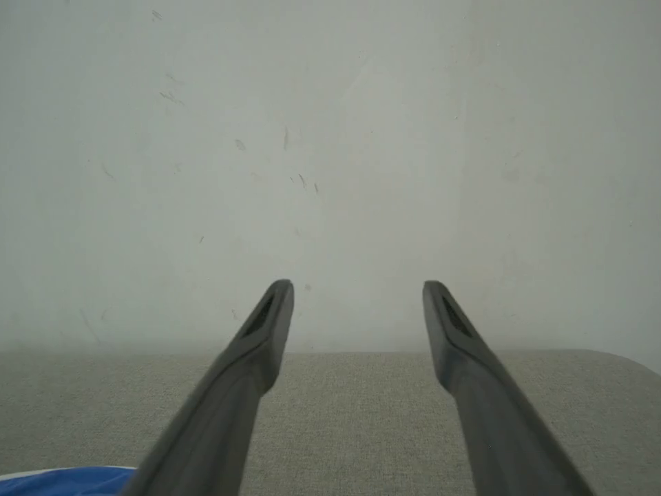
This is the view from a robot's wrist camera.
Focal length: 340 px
Query: What is the distance between the surface at (423, 54) and the surface at (587, 69), measured point to point?
A. 103 mm
B. 407 mm
C. 52 mm
D. 205 mm
Result: D. 205 mm
Query: What is the distance between the surface at (653, 388) and the surface at (312, 383), measured point to point?
A. 699 mm
B. 374 mm
Result: B. 374 mm
Query: What is the distance between the surface at (647, 230) and the surface at (655, 343), measured point to point?
A. 205 mm
B. 71 mm
C. 41 mm
D. 120 mm
Result: A. 205 mm
Query: The surface at (653, 388) nearer to the lens than the surface at (591, 247)?
A. No
B. Yes
Result: B. Yes
